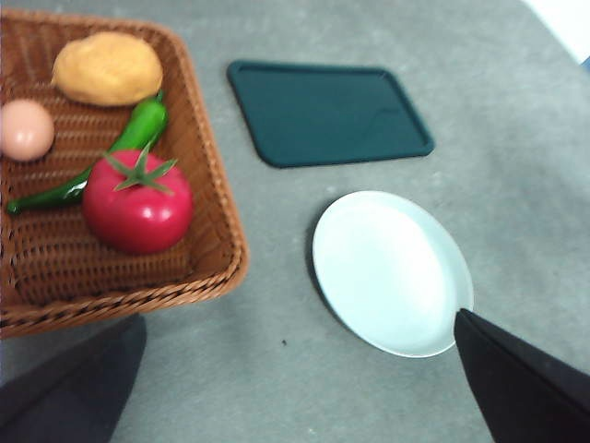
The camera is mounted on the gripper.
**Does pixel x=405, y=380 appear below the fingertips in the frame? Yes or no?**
Yes.

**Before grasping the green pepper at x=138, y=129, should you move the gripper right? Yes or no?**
No.

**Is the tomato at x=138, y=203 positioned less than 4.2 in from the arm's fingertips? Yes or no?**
No.

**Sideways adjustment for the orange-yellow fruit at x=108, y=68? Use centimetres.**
Left: 17.1 cm.

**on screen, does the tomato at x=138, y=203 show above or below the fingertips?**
Above.

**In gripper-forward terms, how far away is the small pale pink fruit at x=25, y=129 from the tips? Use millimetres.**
234 mm.

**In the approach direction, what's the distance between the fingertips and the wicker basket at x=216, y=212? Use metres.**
0.228 m.

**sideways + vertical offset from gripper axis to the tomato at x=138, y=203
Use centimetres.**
Left: 11.8 cm, down: 2.2 cm.

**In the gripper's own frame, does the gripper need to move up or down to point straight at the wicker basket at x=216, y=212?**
Down.

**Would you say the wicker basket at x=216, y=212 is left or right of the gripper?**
Left.

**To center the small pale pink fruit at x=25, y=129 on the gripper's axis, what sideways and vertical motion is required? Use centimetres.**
Left: 22.1 cm, up: 2.3 cm.

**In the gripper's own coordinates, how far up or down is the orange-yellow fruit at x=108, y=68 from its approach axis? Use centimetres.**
Up: 6.8 cm.

